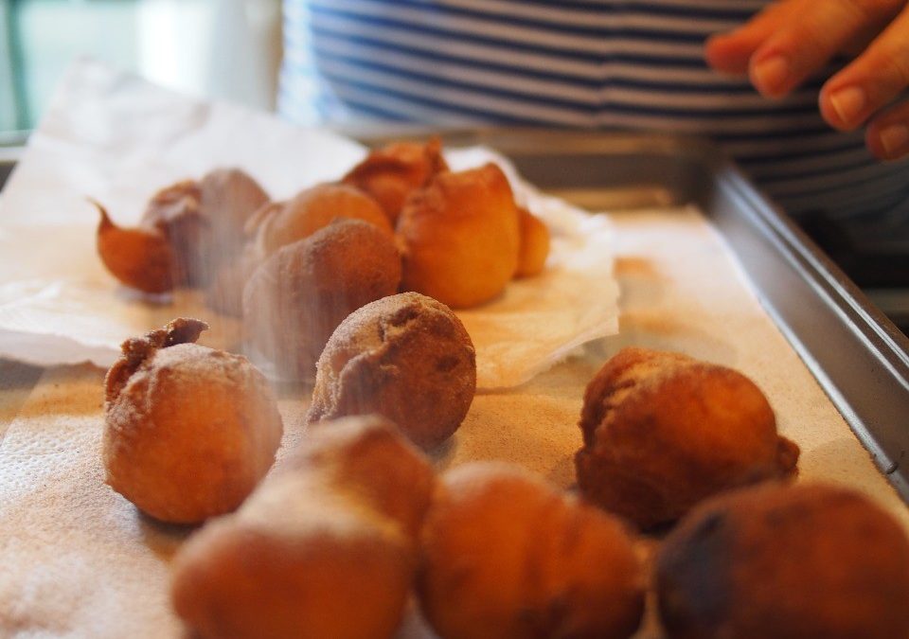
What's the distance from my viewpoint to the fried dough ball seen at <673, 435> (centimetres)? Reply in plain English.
Approximately 32.5 centimetres.
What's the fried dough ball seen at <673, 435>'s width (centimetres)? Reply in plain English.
Approximately 3.9 centimetres.
